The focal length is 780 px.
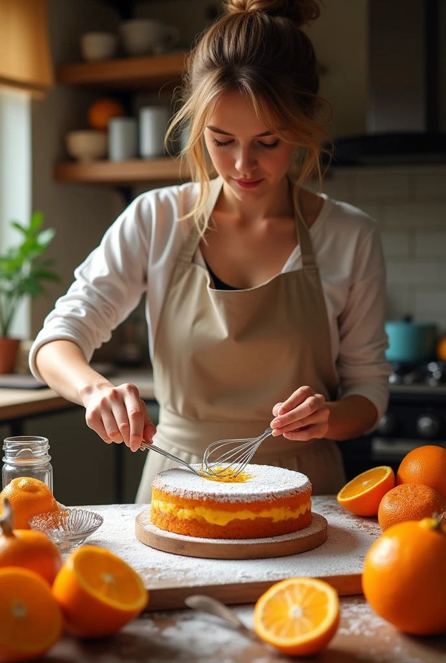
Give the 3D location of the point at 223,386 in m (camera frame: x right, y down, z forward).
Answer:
(0.00, 0.11, 1.51)

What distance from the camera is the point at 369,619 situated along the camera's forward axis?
86 cm

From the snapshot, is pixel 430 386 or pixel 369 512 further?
pixel 430 386

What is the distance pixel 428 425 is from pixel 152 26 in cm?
186

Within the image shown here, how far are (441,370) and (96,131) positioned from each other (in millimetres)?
1640

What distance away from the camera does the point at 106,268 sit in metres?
1.56

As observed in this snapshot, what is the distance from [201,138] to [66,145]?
1.76m

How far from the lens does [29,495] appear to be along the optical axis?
1.04 metres

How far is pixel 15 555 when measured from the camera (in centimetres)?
83

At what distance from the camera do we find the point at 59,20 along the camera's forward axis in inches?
121

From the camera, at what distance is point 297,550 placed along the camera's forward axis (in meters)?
1.05

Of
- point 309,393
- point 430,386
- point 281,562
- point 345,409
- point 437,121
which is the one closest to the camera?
point 281,562

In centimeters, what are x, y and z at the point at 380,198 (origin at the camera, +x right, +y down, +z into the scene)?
(64, -54, 316)

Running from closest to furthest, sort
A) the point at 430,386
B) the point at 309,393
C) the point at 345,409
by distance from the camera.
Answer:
1. the point at 309,393
2. the point at 345,409
3. the point at 430,386

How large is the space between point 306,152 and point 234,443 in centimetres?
60

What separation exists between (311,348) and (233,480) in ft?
1.45

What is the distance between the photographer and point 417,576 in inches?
31.0

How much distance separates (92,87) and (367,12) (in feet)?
3.81

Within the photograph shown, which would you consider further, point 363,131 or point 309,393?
point 363,131

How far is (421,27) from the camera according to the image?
2.90 meters

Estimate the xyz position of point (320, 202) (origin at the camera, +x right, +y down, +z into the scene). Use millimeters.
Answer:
(208, -275, 1651)

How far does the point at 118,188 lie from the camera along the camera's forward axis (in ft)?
11.3

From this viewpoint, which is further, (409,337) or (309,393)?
(409,337)
